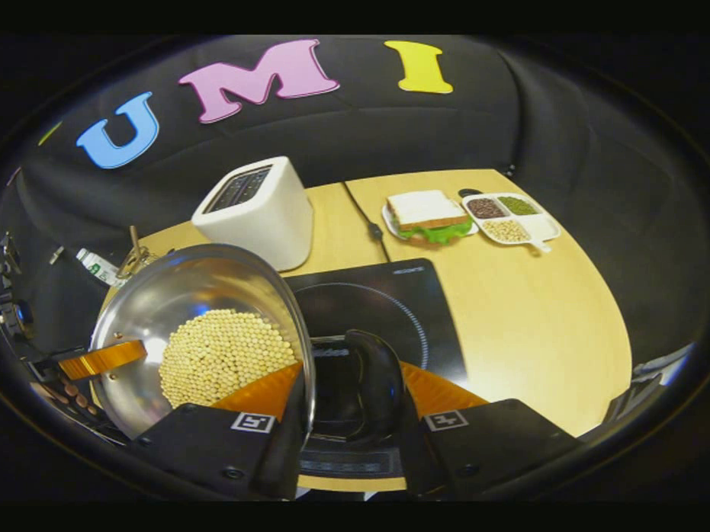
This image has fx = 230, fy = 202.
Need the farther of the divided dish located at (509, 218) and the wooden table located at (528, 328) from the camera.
divided dish

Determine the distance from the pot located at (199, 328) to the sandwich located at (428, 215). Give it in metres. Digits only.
0.331

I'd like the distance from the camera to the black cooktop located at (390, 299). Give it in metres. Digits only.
0.234

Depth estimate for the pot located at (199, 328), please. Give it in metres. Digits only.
0.188

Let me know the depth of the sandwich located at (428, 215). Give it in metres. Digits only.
0.313

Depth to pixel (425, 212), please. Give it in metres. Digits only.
0.319

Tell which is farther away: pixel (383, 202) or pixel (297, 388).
pixel (383, 202)

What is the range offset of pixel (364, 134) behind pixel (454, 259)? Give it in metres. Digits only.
0.233

